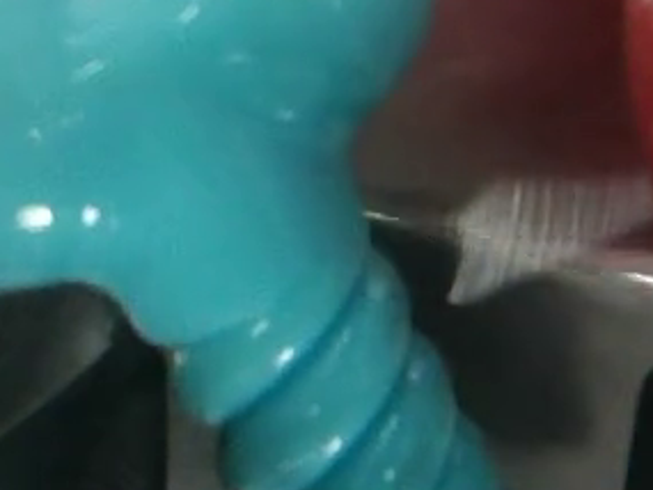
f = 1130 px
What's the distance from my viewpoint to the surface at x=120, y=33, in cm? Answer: Maybe 9.5 cm.
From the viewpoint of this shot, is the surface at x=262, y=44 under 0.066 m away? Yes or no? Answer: No.
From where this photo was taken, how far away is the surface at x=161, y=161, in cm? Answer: Its depth is about 9.6 cm.
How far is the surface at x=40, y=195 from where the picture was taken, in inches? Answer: I'd say 3.8 in.
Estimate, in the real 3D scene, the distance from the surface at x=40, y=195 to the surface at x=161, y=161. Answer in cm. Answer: The distance is about 1.0 cm.
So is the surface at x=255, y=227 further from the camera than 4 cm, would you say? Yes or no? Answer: Yes.
